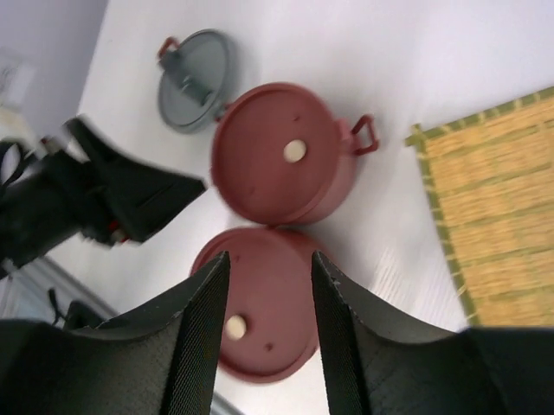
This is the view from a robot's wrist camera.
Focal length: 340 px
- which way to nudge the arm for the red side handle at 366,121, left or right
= right
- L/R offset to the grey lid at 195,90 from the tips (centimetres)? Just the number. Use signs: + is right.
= -9.5
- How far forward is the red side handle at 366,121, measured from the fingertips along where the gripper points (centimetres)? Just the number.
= 21.1
